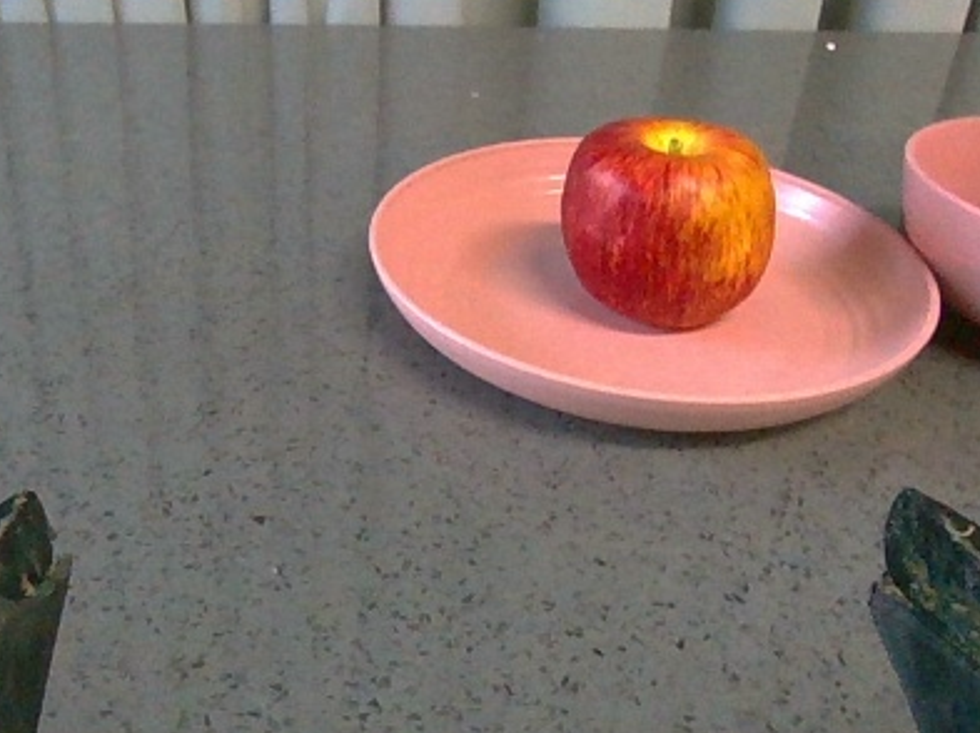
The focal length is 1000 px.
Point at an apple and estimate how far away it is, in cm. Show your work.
Location: (669, 218)
Edges: (562, 224), (774, 224)
Span in the image = 774 − 562 = 212 px
Real span ≈ 6.7 cm
Distance from the camera = focal length × real span / span in the image = 1000 × 6.7 / 212 = 31.6 cm
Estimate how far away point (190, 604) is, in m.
0.24
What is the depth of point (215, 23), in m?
0.71
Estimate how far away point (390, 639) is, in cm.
23.3
